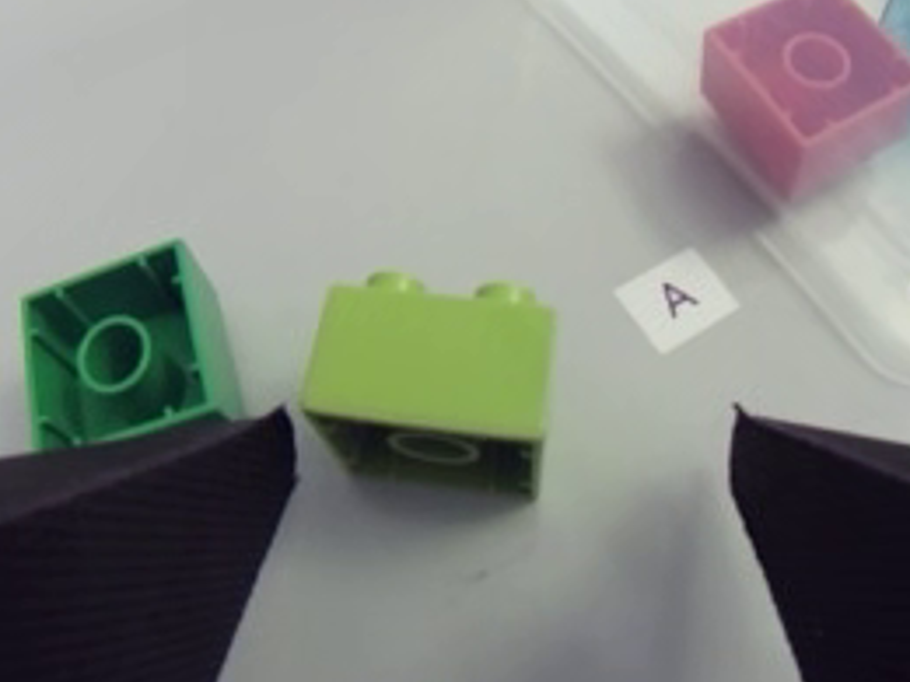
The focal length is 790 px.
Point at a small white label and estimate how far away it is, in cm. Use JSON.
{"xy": [677, 299], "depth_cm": 14.0}
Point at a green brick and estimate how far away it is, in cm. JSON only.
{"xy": [428, 361], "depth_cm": 10.1}
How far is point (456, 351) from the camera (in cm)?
10.2
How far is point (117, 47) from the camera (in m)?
0.18
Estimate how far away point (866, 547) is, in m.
0.07
